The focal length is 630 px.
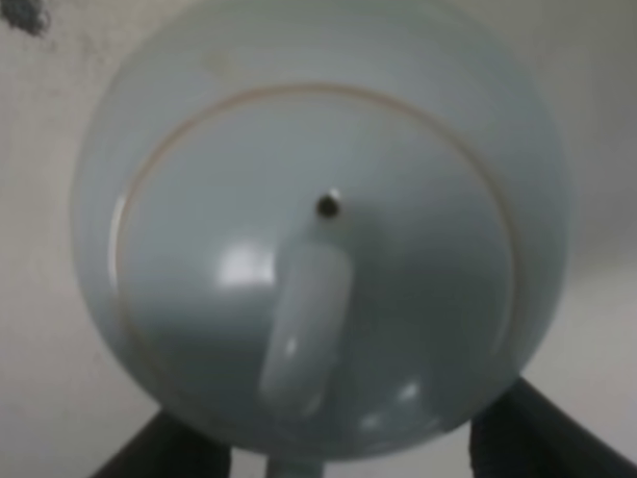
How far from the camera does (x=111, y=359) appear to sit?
175 mm

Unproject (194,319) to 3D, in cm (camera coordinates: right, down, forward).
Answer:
(-1.5, 1.0, 7.9)

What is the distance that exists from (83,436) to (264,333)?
0.13 m

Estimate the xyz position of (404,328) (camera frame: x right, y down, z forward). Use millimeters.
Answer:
(11, 11, 80)

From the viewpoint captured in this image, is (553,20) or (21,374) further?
(21,374)

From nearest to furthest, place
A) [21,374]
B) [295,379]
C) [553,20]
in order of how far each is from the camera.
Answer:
[295,379], [553,20], [21,374]

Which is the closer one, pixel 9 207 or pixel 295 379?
pixel 295 379

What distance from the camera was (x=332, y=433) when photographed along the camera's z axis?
8.3 centimetres

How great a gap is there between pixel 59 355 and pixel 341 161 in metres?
0.13

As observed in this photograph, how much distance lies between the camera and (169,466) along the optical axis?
9.3 centimetres

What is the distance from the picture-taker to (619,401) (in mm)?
173

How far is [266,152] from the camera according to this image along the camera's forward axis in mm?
77

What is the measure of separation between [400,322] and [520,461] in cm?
4.1

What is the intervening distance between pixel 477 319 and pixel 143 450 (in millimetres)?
52

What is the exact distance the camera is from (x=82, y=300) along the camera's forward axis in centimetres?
16.8

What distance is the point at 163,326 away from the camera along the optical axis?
80 millimetres

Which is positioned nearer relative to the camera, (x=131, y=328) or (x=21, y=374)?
(x=131, y=328)

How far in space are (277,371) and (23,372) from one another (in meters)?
0.13

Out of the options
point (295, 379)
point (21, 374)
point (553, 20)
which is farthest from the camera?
point (21, 374)

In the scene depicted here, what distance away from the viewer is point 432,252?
0.08 metres

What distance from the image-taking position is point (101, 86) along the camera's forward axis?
0.15 meters

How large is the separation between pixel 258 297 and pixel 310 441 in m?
0.02

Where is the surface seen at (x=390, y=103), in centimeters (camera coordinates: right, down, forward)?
(0.9, -1.7, 7.9)
